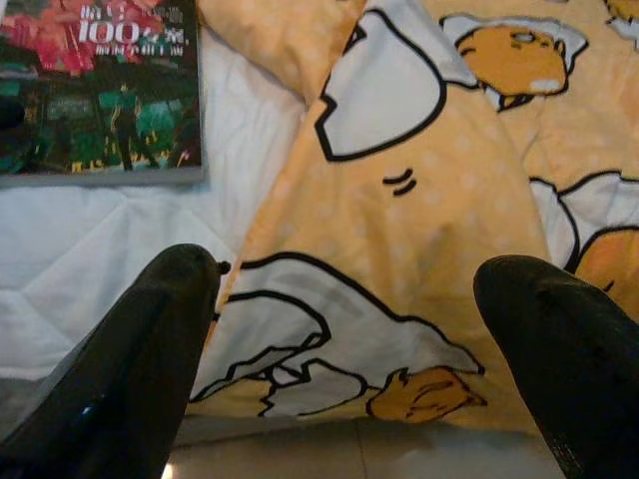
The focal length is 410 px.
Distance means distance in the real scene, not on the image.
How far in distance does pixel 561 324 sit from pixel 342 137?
0.740ft

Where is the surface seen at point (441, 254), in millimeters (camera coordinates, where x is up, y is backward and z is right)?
(-13, -295, 90)

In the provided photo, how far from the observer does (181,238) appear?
0.913 feet

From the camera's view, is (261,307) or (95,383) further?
(261,307)

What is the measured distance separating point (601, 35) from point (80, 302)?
600 mm

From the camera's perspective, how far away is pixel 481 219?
284 millimetres

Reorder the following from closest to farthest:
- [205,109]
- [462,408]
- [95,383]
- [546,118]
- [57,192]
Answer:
[95,383], [57,192], [205,109], [546,118], [462,408]

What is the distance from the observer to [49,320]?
0.262m

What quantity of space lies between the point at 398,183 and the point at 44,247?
0.770 feet

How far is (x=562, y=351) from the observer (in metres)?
0.071

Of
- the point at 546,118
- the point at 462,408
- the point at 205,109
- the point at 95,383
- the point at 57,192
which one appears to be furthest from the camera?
the point at 462,408

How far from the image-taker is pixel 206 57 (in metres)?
0.337

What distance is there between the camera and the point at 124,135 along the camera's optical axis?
0.903ft

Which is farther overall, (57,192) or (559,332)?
(57,192)

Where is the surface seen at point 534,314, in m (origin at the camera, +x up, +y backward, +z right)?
(-0.015, -0.078, 0.042)

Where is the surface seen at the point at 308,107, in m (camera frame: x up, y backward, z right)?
(0.098, -0.306, -0.007)

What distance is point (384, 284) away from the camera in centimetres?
29.5

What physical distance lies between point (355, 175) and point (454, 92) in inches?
3.98

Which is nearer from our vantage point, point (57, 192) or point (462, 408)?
point (57, 192)

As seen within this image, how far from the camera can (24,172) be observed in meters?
0.254

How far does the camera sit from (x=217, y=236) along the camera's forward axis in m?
0.283

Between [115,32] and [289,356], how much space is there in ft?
0.948

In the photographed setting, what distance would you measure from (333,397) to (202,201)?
0.736 ft
